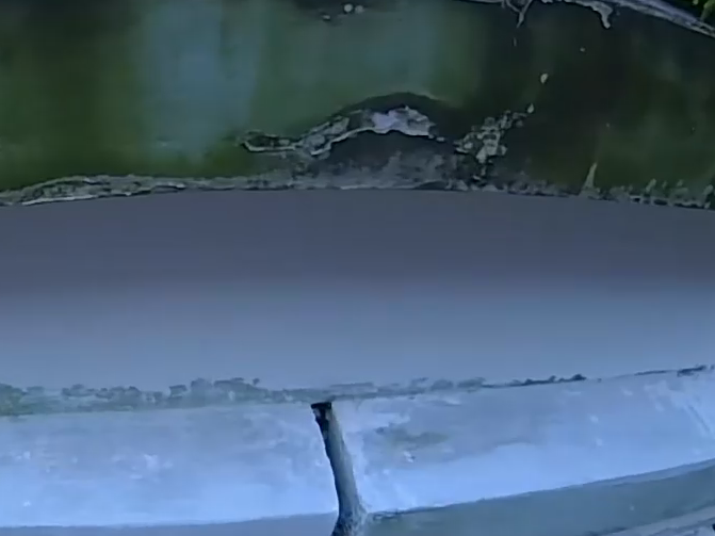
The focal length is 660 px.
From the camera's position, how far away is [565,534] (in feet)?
1.452

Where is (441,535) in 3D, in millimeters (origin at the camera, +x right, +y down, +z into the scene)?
(61, 160, 385)

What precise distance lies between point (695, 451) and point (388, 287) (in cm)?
27.4

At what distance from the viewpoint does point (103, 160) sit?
191 mm

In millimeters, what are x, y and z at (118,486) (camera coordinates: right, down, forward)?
(-129, 122, 331)

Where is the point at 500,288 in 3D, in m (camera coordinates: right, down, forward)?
(0.102, 0.011, 0.454)

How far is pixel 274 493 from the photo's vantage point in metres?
0.352

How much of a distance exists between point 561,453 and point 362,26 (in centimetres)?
31.9

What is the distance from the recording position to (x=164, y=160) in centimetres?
19.6

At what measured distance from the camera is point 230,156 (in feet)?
0.663

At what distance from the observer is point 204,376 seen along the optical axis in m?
0.383

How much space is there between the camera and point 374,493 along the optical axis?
363 mm

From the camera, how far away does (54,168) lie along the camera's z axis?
187 mm

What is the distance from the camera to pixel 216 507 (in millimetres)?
338
